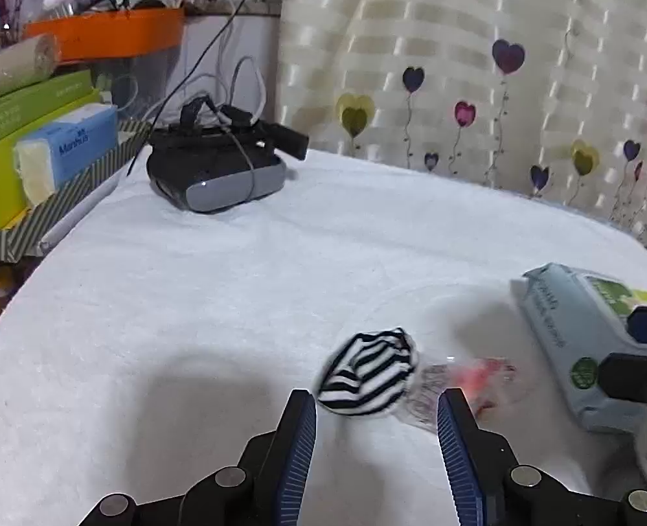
So how far away from us is the rolled black-and-white striped sock at x=367, y=374 in this picture?
=> Close to 0.215 metres.
Compared with the black-grey headset at x=216, y=170, is the surface at x=269, y=81 farther from the camera? Yes or no?
=> Yes.
which of the surface at x=171, y=228 and the surface at x=412, y=35 does the camera see from farther away
=> The surface at x=412, y=35 sits farther back.
